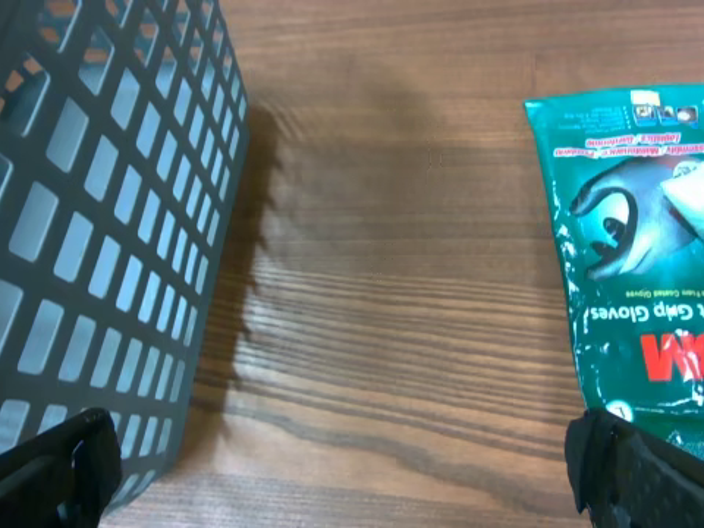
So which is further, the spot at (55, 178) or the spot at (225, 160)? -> spot at (225, 160)
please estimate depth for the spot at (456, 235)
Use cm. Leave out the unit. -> 37
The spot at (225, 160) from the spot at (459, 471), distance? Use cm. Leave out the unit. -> 27
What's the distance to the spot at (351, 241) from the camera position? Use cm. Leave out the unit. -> 38
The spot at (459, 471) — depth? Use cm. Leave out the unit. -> 31
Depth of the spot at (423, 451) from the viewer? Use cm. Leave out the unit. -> 32
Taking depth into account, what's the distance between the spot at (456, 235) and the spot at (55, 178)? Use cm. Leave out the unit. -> 28
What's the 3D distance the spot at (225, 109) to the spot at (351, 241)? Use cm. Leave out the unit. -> 14
